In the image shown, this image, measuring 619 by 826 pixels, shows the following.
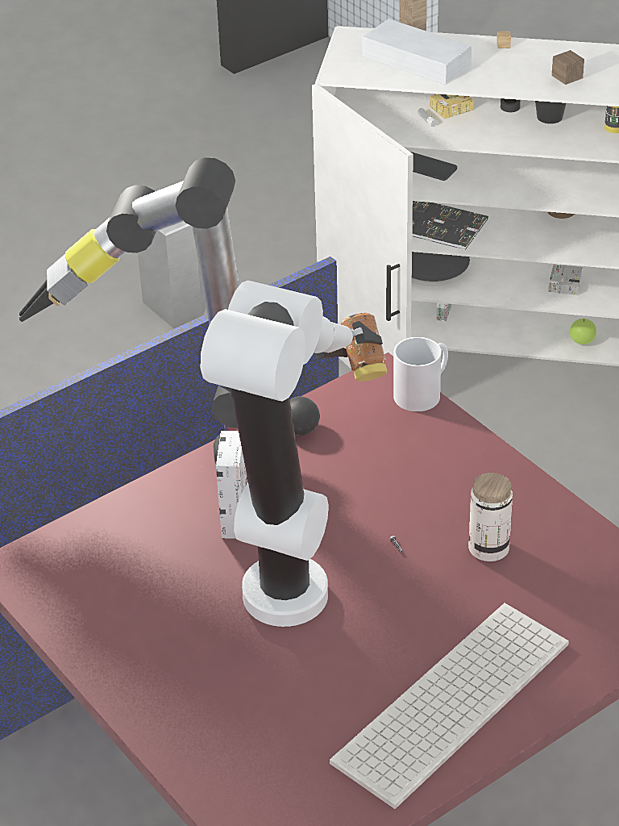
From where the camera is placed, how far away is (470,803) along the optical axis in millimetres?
3543

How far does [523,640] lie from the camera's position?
9.617ft

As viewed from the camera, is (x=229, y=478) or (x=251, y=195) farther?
(x=251, y=195)

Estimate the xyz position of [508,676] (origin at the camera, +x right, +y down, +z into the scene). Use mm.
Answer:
(315, 416, 2874)

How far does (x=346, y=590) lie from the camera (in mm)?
3053

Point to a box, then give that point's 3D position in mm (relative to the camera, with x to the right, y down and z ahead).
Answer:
[230, 479], at (-134, 112, 3065)

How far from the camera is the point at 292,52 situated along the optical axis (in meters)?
5.833

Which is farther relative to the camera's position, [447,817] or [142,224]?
[447,817]

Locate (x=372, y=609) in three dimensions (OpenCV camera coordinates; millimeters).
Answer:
(105, 326, 3017)

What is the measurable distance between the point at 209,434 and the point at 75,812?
0.784m

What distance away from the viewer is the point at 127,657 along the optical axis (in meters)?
2.950

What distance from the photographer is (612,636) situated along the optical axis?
295.6 cm

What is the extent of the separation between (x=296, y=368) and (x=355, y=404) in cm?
78.8

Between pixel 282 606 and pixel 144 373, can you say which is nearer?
pixel 282 606

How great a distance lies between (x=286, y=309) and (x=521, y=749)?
76.3cm

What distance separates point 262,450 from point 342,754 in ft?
1.571

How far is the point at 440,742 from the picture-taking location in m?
2.776

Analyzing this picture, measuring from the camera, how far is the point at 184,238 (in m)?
4.582
